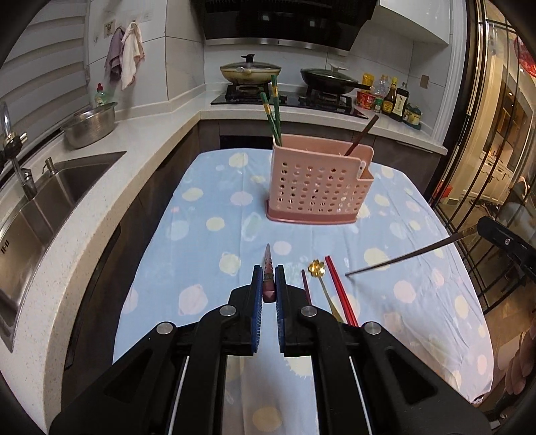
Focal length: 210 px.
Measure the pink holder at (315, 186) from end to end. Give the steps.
Real size ≈ 15.8 cm
Edge pixels: (316, 224), (326, 138)
Apparent size = √((326 - 316)² + (224 - 138)²) = 87 px
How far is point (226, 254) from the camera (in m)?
0.316
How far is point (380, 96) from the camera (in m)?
1.047
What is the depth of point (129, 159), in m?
0.418
